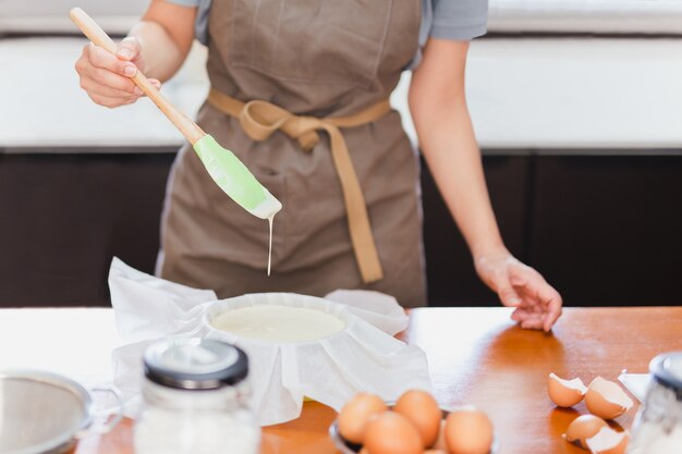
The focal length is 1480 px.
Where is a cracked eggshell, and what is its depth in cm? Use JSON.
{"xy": [607, 399], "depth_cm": 155.0}
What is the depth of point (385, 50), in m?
2.050
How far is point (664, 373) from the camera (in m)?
1.336
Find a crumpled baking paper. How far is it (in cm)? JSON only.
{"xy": [270, 360], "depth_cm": 152.4}
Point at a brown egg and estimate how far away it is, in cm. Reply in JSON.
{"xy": [421, 414], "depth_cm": 139.8}
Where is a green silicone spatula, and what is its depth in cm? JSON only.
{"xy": [197, 136], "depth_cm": 160.3}
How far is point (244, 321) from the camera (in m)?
1.639
